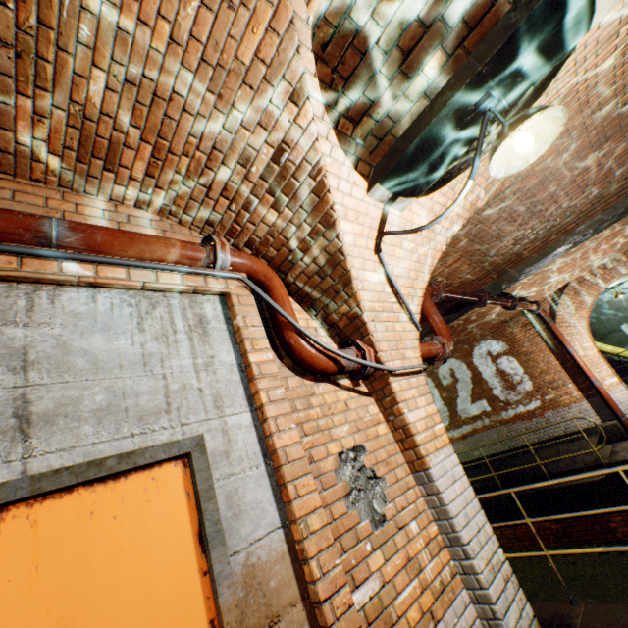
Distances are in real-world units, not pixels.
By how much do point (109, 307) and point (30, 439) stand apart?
0.76m

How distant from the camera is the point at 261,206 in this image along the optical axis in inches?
100

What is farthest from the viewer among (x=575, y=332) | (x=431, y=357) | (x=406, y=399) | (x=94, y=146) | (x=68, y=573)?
(x=575, y=332)

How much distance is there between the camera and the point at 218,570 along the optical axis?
1454 mm

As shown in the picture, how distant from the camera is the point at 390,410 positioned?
2832 millimetres

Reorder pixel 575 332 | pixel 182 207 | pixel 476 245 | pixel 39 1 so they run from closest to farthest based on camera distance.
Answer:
pixel 39 1 → pixel 182 207 → pixel 476 245 → pixel 575 332

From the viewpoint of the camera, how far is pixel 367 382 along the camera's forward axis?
2.97 m

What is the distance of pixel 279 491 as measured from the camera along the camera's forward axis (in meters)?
1.86

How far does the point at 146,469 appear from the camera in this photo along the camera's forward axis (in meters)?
1.55

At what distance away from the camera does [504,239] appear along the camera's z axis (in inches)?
213

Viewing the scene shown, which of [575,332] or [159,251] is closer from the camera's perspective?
[159,251]

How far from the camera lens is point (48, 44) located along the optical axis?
5.13ft

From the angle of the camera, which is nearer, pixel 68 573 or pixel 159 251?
pixel 68 573

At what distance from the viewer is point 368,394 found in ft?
9.61

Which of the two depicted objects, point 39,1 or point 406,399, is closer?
point 39,1

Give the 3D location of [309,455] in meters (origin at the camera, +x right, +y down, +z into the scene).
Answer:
(-0.03, 1.00, 2.21)

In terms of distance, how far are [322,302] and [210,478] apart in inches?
69.0

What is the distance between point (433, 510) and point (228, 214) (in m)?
2.96

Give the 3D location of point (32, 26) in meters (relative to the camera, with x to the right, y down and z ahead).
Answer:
(-1.34, -1.37, 1.49)

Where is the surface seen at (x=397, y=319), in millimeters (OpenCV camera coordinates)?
(840, 54, 3145)

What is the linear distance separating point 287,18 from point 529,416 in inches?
472

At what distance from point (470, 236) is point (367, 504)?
4.40 meters

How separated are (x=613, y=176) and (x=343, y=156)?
4.88m
